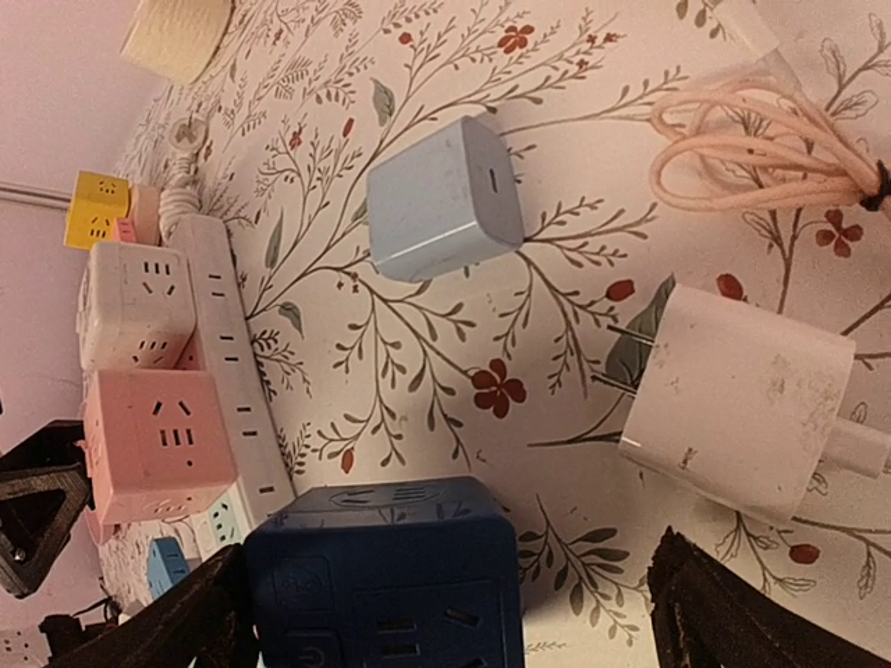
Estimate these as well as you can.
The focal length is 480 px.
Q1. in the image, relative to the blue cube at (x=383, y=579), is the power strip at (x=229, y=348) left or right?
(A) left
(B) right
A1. A

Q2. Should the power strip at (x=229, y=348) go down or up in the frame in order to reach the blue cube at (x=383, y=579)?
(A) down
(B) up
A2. A

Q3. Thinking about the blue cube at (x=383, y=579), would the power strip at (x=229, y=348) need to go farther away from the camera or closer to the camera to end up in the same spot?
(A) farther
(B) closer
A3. B

